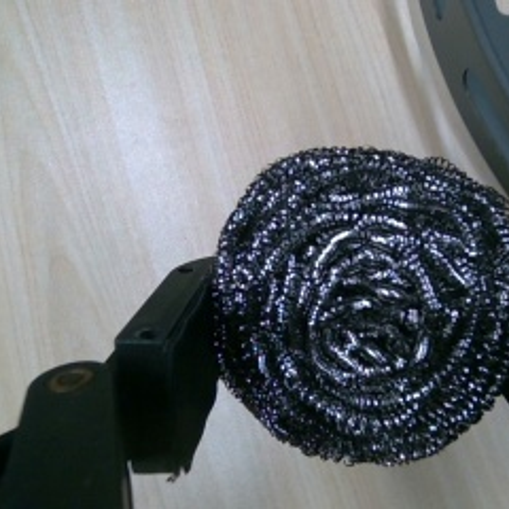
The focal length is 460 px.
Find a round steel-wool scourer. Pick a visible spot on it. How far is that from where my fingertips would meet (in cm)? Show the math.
Where the fingertips would meet: pixel (345, 281), depth ≈ 11.2 cm
Round steel-wool scourer: pixel (370, 274), depth ≈ 6.3 cm
Ahead = object depth - fingertip depth = 6.3 - 11.2 = -4.9 cm
Right of the fingertips ≈ 0.0 cm
Down from the fingertips ≈ -0.4 cm
Total distance = √(ahead² + right² + down²) = √((-4.9)² + 0.0² + (-0.4)²) = 4.9 cm
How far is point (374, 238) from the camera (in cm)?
6.3
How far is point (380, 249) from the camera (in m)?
0.063
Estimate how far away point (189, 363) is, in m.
0.072
